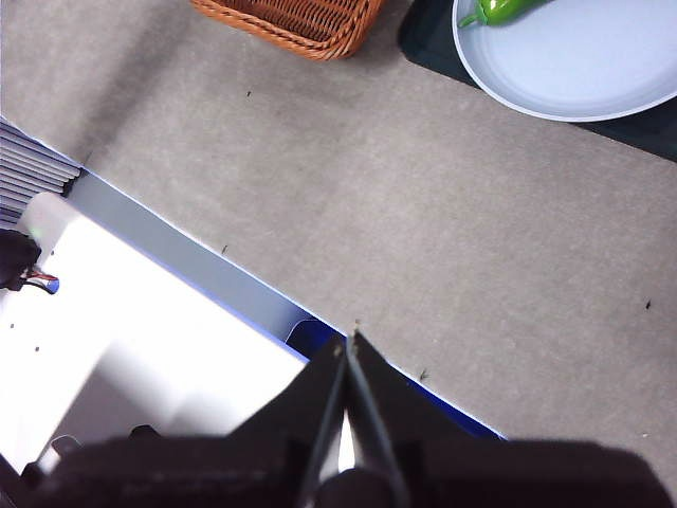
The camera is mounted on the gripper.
Work out which of the plate at pixel (592, 64) and pixel (243, 212) is closer to the camera.
The plate at pixel (592, 64).
Is pixel (394, 44) more distant from the camera than 28cm?
Yes.
What's the as-the-crow-flies distance from pixel (243, 212) to the plate at pixel (592, 64), in centimeters?
31.7cm.
What depth does the camera see pixel (195, 42) at, in centimeters?
52.4cm.
Which is the far one, pixel (291, 430) or pixel (440, 348)?
Pixel (440, 348).
If you measured straight from pixel (116, 343) to pixel (394, 44) with a ruler, what would you get, in centimeters?
38.6cm.
Pixel (440, 348) from pixel (195, 42), distance, in centimeters?
41.6cm.
